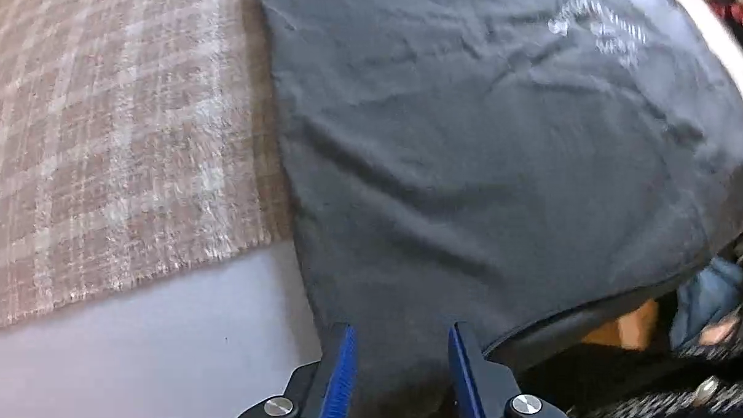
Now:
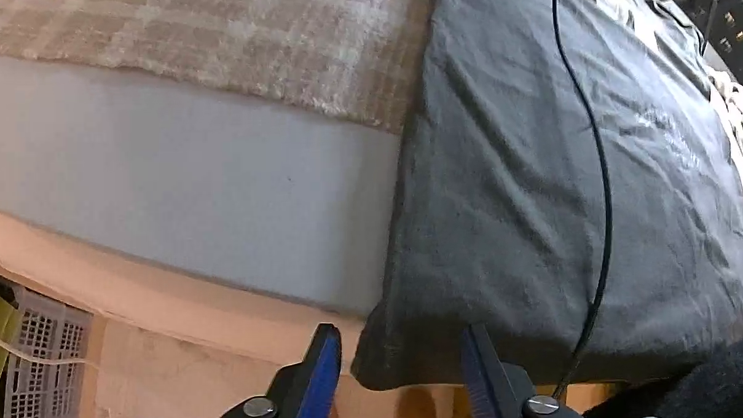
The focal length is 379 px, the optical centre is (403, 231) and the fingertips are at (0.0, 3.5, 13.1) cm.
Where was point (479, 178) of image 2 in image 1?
[383, 239]
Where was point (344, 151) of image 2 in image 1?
[260, 276]
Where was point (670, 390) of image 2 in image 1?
[677, 309]
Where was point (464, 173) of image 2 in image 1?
[366, 245]
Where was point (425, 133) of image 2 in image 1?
[311, 232]
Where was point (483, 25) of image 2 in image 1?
[335, 35]
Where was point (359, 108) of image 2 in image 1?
[247, 234]
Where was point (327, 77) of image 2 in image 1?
[206, 220]
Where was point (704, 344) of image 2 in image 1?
[697, 244]
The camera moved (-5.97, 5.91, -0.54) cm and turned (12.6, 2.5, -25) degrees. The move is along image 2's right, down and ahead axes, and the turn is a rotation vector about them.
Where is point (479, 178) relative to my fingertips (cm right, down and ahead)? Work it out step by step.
Match in image 1: (383, 239)
Lens distortion: small
With the camera's turn undone = (383, 239) rotated by (-12.6, -2.5, 25) degrees = (346, 308)
Disparity in x = 346 − 479 = -133 px
Pixels from centre = 346 − 403 = -57 px
Depth = (focal length × move right − pixels from centre × move ahead) ÷ disparity = (379 × (-5.97) − (-57) × (-0.54)) ÷ (-133) = (-2262.63 − 30.78) ÷ (-133) = -2293.41 ÷ (-133) = 17.2 cm
Right of the camera = (x − centre x) × depth ÷ focal length = (479 − 403) × 17.2 ÷ 379 = 3.4 cm
Down from the camera = (y − centre y) × depth ÷ focal length = (178 − 231) × 17.2 ÷ 379 = -2.4 cm
Offset = (right, down, depth) − fingertips = (3.4, -2.4, 17.2) − (0.0, 3.5, 13.1) = (3.4, -5.9, 4.1) cm
Would closing now pinch that exact spot? no
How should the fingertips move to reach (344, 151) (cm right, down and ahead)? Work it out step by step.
Match in image 1: (260, 276)
Lens distortion: small
With the camera's turn undone = (260, 276) rotated by (-12.6, -2.5, 25) degrees = (212, 290)
Disparity in y = 290 − 151 = 139 px
Pixels from centre = 290 − 231 = 59 px
Depth = (focal length × move down − pixels from centre × move ahead) ÷ disparity = (379 × 5.91 − 59 × (-0.54)) ÷ 139 = (2239.89 − (-31.86)) ÷ 139 = 2271.75 ÷ 139 = 16.3 cm
Right of the camera = (x − centre x) × depth ÷ focal length = (344 − 403) × 16.3 ÷ 379 = -2.5 cm
Down from the camera = (y − centre y) × depth ÷ focal length = (151 − 231) × 16.3 ÷ 379 = -3.4 cm
Offset = (right, down, depth) − fingertips = (-2.5, -3.4, 16.3) − (0.0, 3.5, 13.1) = (-2.5, -6.9, 3.2) cm
Would closing now pinch that exact spot? no
